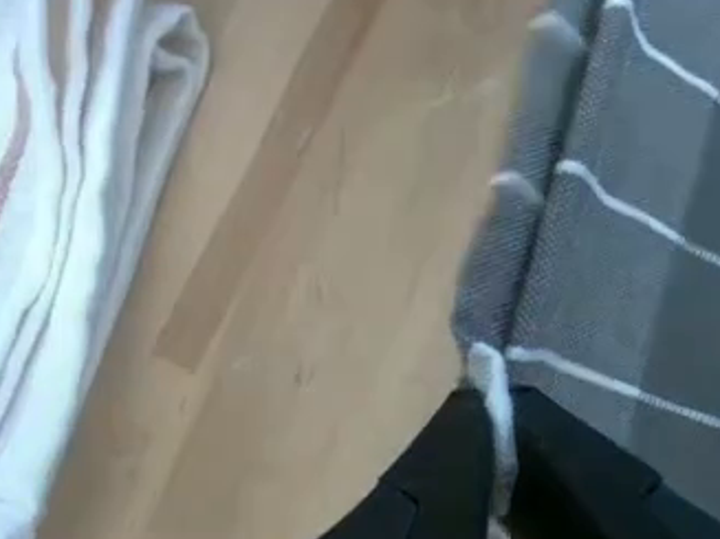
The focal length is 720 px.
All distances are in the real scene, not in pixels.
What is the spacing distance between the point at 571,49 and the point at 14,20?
0.490 feet

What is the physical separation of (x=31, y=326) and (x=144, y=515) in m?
0.06

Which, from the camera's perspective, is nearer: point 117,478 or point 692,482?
point 692,482

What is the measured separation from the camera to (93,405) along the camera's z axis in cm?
18.9

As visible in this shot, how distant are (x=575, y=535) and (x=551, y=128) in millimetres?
91

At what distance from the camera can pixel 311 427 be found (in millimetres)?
172

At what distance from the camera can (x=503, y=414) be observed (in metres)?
0.09

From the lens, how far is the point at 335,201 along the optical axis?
0.620ft

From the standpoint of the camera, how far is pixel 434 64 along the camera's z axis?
0.19 metres

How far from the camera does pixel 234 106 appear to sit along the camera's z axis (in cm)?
20.7

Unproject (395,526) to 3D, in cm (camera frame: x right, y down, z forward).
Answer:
(0.3, 2.3, 6.3)

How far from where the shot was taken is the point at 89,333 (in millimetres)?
185

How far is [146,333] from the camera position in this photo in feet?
0.63

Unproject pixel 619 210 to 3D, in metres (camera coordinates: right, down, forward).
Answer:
(0.052, -0.012, 0.139)

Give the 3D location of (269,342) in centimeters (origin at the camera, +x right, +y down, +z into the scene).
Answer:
(-2.2, 1.9, 18.2)

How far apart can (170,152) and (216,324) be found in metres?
0.05

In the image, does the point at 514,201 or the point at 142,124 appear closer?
the point at 514,201

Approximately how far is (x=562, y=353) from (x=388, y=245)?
63 millimetres

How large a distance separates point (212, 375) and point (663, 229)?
113 millimetres

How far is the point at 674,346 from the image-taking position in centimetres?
13.7

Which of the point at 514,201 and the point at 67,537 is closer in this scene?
the point at 514,201
